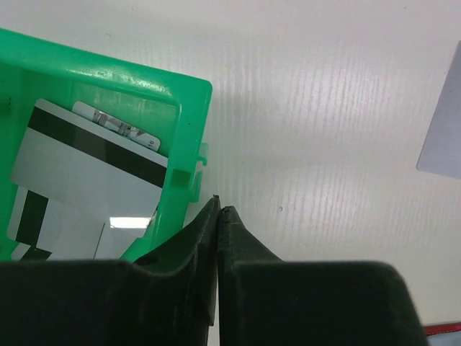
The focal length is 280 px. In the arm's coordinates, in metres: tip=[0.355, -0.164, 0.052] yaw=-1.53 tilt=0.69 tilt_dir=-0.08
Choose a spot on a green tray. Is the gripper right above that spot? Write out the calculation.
Green tray: at (127, 88)
Going straight down, the gripper lands at: (217, 194)
Error right in the image ≈ -0.032 m
Error up in the image ≈ 0.058 m
Image right, in the arm's axes = (cos(yaw), sin(yaw)) = (cos(-1.53), sin(-1.53)) = (0.041, -0.999)
Image up, in the arm's axes = (-sin(yaw), cos(yaw)) = (0.999, 0.041)
Move = error right × image right + error up × image up = -0.032 × (0.041, -0.999) + 0.058 × (0.999, 0.041) = (0.057, 0.034) m
Goal = tip + move = (0.355, -0.164) + (0.057, 0.034) = (0.412, -0.130) m
Length of the move = √(0.057² + 0.034²) = 0.066 m
Lined up (within 0.02 m)? 0.066 ≥ 0.02, so no
